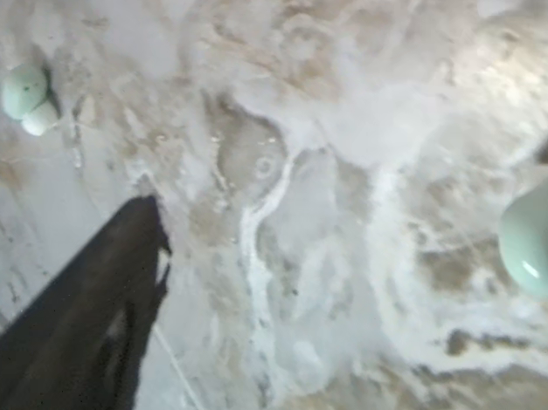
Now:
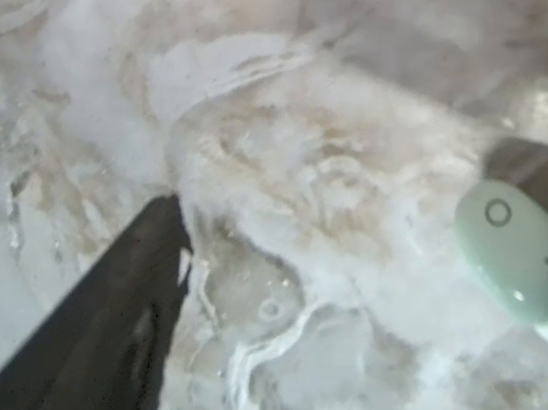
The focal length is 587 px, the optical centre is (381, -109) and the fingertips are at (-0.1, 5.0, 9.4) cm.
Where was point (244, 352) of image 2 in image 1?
[249, 214]
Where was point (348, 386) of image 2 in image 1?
[325, 222]
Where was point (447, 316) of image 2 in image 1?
[386, 134]
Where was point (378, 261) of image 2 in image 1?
[333, 99]
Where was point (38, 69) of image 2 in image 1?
[84, 1]
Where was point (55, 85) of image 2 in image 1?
[97, 12]
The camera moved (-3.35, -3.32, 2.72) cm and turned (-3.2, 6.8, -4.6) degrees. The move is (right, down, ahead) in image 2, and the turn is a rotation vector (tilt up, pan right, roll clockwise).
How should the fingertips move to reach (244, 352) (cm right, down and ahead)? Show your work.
In image 1: (249, 214)
Lens distortion: small
With the camera's turn undone = (249, 214) rotated by (3.2, -6.8, 4.6) degrees = (154, 169)
Shift in y = 169 - 352 = -183 px
Pixels from centre = 169 - (-109) = 278 px
Depth = (focal length * move down - pixels from centre * move ahead) / shift = (587 * (-3.32) - 278 * 2.72) / (-183) = (-1948.84 - 756.16) / (-183) = -2705 / (-183) = 14.8 cm
Right of the camera ~ -3.5 cm
Down from the camera ~ 10.9 cm
From the fingertips = (right, down, depth) - fingertips = (-3.5, 10.9, 14.8) - (-0.1, 5.0, 9.4) = (-3.4, 5.9, 5.4) cm
Would closing now pinch that exact spot? no
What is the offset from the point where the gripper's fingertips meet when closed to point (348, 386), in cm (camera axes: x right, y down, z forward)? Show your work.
In image 1: (325, 222)
Lens distortion: small
With the camera's turn undone = (325, 222) rotated by (3.2, -6.8, 4.6) degrees = (231, 178)
Shift in y = 178 - 386 = -208 px
Pixels from centre = 178 - (-109) = 287 px
Depth = (focal length * move down - pixels from centre * move ahead) / shift = (587 * (-3.32) - 287 * 2.72) / (-208) = (-1948.84 - 780.64) / (-208) = -2729.48 / (-208) = 13.1 cm
Right of the camera ~ -0.7 cm
Down from the camera ~ 10.4 cm
From the fingertips = (right, down, depth) - fingertips = (-0.7, 10.4, 13.1) - (-0.1, 5.0, 9.4) = (-0.6, 5.4, 3.7) cm
Would closing now pinch that exact spot? no
